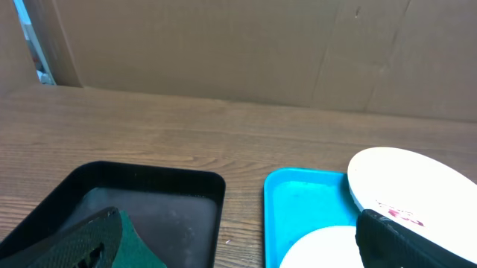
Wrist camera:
The picture puts the white plate at (417, 187) at a depth of 36 cm.
To aim the arm at the sponge at (138, 249), jog it 10 cm left and 14 cm down.
Looking down the gripper's axis, the fingertips are behind the tray at (298, 208) by 17 cm.
For alignment with the white plate at (417, 187), the direction of travel is right.
